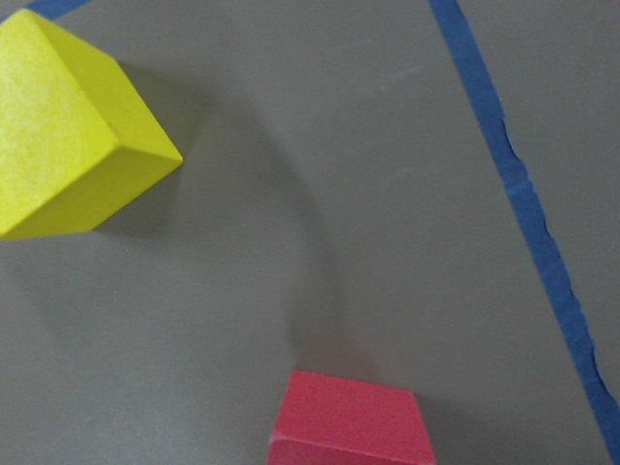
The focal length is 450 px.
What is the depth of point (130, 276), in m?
0.184
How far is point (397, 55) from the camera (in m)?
0.167
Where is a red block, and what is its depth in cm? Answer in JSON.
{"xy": [350, 418], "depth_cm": 15.0}
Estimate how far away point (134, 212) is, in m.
0.180
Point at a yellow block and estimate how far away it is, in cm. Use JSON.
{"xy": [68, 144], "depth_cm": 12.8}
